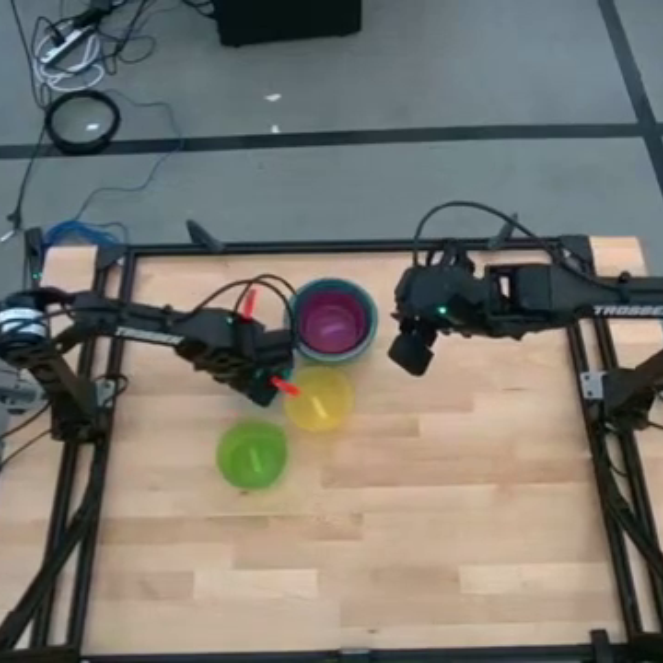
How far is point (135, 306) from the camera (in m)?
0.74
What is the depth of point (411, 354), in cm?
79.4
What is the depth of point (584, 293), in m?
0.67
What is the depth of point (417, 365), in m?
0.80
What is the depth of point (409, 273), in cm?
76.4
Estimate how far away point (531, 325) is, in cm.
67.0
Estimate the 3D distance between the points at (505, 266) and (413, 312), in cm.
12.7
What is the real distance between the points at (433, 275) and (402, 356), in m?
0.14
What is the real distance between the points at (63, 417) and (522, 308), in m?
0.68
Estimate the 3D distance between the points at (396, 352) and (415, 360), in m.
0.03
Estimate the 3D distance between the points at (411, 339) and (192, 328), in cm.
29.5
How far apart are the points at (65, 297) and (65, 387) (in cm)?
18.2
